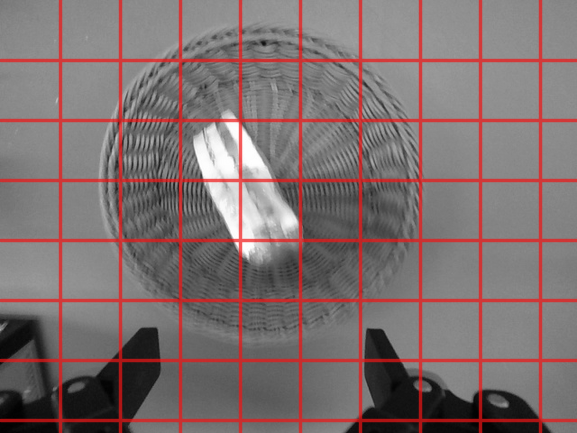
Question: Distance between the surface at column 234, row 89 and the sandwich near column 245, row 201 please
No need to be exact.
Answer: ~131 mm

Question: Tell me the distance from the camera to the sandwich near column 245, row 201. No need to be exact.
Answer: The camera is 261 mm from the sandwich near column 245, row 201.

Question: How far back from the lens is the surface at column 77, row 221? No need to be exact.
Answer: Roughly 381 mm from the viewpoint.

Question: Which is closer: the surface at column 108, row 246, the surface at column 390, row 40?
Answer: The surface at column 390, row 40 is in front.

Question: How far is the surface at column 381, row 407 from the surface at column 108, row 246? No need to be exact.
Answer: Around 376 mm, point to point.

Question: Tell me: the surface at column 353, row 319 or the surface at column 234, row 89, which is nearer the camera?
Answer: The surface at column 234, row 89 is closer to the camera.

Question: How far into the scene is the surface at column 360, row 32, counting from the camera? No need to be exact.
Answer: Roughly 324 mm from the viewpoint.

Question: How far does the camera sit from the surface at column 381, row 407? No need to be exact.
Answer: 89 mm.

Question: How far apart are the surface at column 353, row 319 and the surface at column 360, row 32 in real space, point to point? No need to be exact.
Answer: ~301 mm

